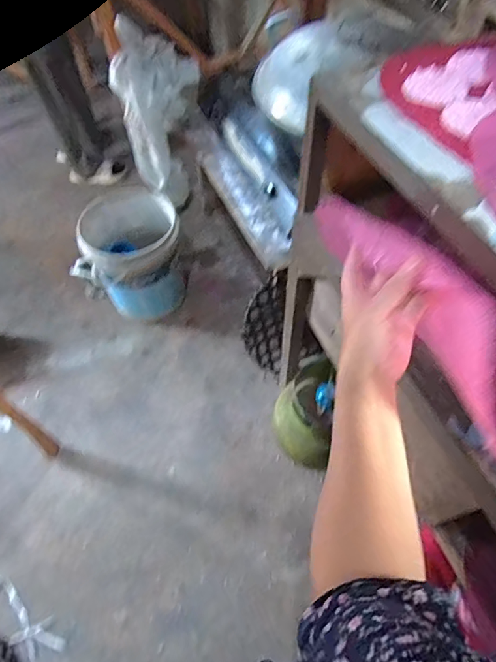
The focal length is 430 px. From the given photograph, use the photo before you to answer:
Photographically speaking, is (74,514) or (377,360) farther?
(74,514)

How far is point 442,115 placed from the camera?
53.9 cm

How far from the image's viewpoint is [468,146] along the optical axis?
501 mm

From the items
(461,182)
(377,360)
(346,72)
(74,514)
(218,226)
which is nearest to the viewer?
(377,360)

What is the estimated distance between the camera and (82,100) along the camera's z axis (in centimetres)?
173.8

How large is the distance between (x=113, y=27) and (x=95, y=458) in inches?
48.86

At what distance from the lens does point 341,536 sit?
0.32m

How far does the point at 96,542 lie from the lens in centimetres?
121.0

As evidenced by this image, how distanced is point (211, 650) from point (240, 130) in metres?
1.40

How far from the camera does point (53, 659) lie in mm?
1044

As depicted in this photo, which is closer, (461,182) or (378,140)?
(461,182)

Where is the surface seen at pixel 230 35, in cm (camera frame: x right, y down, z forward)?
(-9.1, -150.6, 219.6)

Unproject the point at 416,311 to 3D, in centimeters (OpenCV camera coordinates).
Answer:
(15.3, -1.7, 39.1)

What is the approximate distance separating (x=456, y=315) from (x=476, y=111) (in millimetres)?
341

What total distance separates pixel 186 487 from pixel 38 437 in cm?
44.3

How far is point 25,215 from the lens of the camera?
6.320ft

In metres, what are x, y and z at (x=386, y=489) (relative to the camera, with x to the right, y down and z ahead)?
(0.110, 0.126, 0.343)

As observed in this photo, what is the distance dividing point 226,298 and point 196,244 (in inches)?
15.35

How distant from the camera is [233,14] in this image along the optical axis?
2027 mm

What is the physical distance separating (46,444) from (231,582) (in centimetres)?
65.6

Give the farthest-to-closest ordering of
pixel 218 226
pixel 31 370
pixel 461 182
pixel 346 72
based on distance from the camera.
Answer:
pixel 218 226
pixel 31 370
pixel 346 72
pixel 461 182

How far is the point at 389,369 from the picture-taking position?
0.38 metres

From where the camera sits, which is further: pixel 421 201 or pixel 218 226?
pixel 218 226
